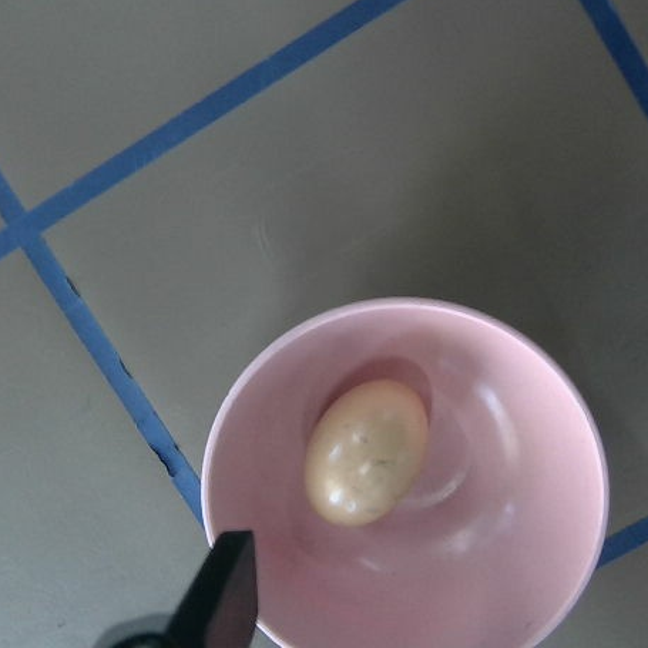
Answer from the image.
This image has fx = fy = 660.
The egg sits 3.4 inches from the gripper's fingertips.
To be in line with the pink bowl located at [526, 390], the fingertips should slide 1.3 inches right.
Counting only the direction the gripper points, the pink bowl is ahead of the jaw tips by 3.1 inches.
